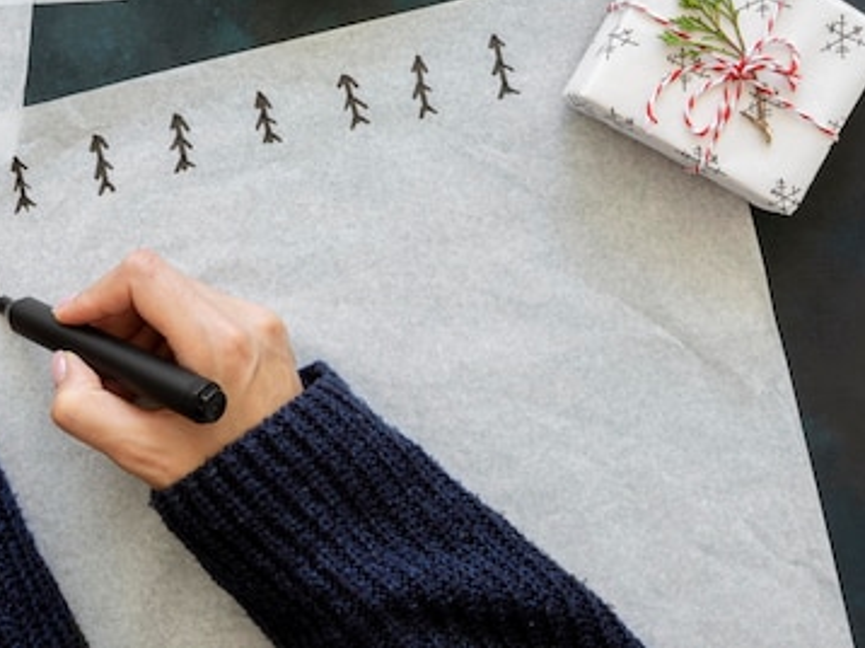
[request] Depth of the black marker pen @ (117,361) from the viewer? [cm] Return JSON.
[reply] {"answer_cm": 115.3}
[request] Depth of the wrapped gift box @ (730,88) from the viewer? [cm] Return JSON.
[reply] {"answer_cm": 120.1}
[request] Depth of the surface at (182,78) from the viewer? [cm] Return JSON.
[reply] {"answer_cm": 124.2}
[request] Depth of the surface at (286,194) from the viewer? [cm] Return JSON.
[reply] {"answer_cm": 124.1}
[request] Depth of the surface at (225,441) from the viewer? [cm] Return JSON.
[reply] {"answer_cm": 116.6}
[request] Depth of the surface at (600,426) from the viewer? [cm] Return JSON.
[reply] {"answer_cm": 123.2}
